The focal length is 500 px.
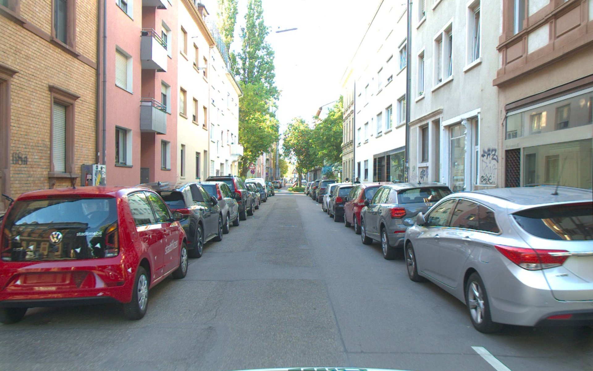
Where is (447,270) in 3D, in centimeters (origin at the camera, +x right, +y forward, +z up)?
(195, 669, -113)

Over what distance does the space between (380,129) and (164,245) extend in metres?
27.3

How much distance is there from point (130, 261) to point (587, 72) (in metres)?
9.09

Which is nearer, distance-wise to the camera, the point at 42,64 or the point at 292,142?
the point at 42,64

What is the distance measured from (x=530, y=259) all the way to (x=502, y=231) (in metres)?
0.68

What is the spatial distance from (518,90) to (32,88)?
12.0 meters

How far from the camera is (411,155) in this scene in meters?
23.8

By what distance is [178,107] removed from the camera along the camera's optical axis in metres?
26.9

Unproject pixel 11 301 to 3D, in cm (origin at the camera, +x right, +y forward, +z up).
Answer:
(-302, 520, -118)

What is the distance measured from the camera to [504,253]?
5015mm

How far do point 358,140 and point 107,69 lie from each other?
94.4ft

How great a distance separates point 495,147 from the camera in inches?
556

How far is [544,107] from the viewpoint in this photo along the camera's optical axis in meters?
11.8

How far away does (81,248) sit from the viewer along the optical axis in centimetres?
533

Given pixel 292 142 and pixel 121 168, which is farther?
pixel 292 142

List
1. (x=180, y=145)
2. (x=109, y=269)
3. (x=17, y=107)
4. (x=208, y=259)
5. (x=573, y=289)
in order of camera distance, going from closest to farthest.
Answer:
(x=573, y=289) → (x=109, y=269) → (x=208, y=259) → (x=17, y=107) → (x=180, y=145)

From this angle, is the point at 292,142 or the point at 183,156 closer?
the point at 183,156

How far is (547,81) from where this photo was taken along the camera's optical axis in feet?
37.0

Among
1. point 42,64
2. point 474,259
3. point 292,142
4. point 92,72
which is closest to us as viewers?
point 474,259

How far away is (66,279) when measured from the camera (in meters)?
5.23

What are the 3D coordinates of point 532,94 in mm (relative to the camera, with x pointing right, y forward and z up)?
(5545, 11956, 2005)

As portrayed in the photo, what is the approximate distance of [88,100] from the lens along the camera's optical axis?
15.3 m

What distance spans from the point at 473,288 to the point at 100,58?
14.2m
